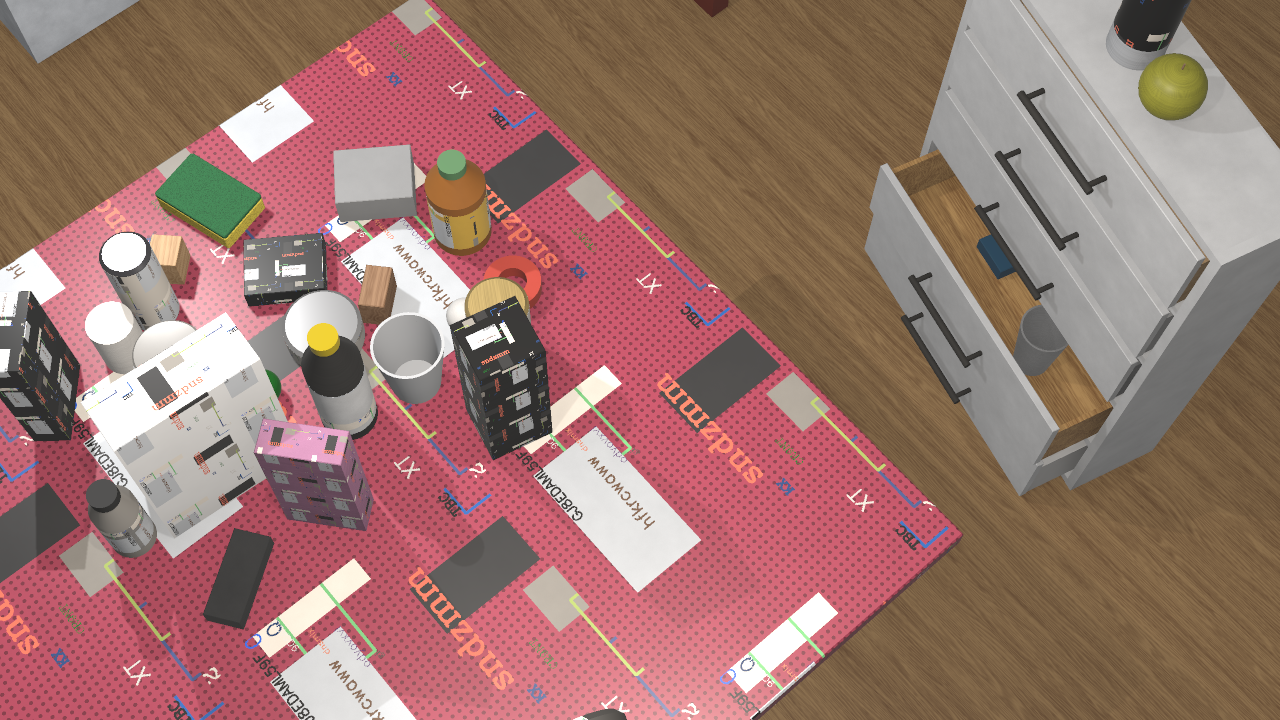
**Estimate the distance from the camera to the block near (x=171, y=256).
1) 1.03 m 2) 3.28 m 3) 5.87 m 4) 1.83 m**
4

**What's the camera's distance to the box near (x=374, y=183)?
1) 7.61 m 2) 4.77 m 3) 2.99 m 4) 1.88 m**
4

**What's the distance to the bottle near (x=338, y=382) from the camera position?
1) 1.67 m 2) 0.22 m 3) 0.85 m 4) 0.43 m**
1

